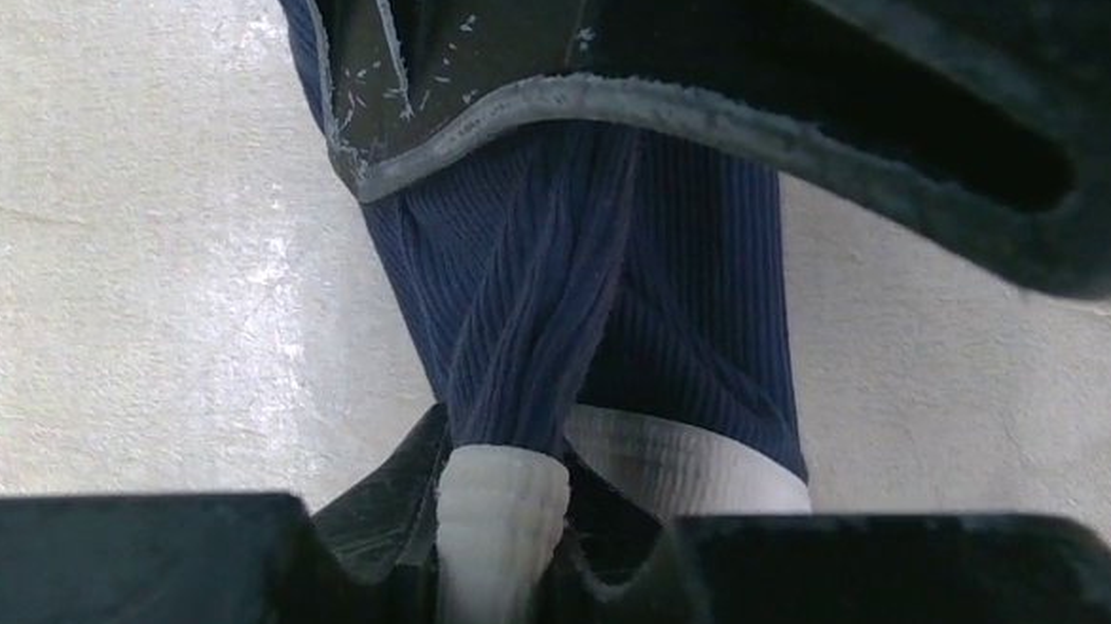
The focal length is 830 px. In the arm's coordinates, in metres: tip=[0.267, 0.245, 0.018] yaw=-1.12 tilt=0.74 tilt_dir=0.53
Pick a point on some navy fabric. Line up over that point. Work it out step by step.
Navy fabric: at (579, 251)
Spot straight below the gripper: (494, 389)
Offset right in the picture ≈ 0.014 m
Offset up in the picture ≈ 0.030 m
Picture right, in the arm's axes = (cos(yaw), sin(yaw)) = (cos(-1.12), sin(-1.12)) = (0.436, -0.900)
Picture up, in the arm's axes = (-sin(yaw), cos(yaw)) = (0.900, 0.436)
Move = offset right × picture right + offset up × picture up = 0.014 × (0.436, -0.900) + 0.030 × (0.900, 0.436) = (0.033, 0.000) m
New position = tip + move = (0.267, 0.245) + (0.033, 0.000) = (0.300, 0.245) m
Length of the move = √(0.033² + 0.000²) = 0.033 m
Lined up already (within 0.02 m)? 0.033 ≥ 0.02, so no
